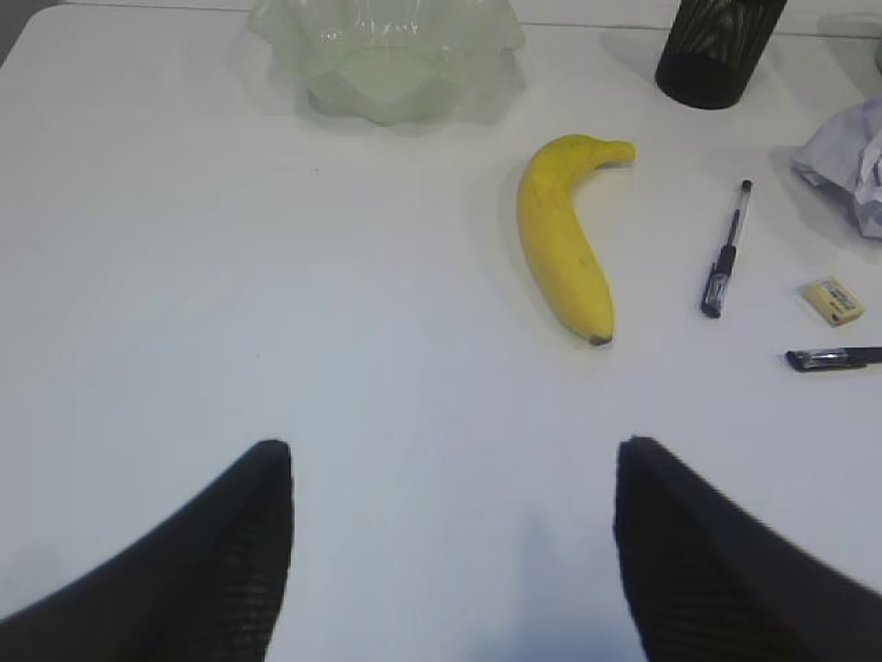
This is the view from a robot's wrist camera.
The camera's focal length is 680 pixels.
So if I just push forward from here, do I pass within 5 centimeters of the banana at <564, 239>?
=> No
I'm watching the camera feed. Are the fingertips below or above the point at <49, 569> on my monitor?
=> Above
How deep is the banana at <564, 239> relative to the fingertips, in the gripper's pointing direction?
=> 32 centimeters
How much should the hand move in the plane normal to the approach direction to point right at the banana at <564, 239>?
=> Right 7 centimeters, down 4 centimeters
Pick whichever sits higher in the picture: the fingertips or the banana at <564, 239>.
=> The banana at <564, 239>
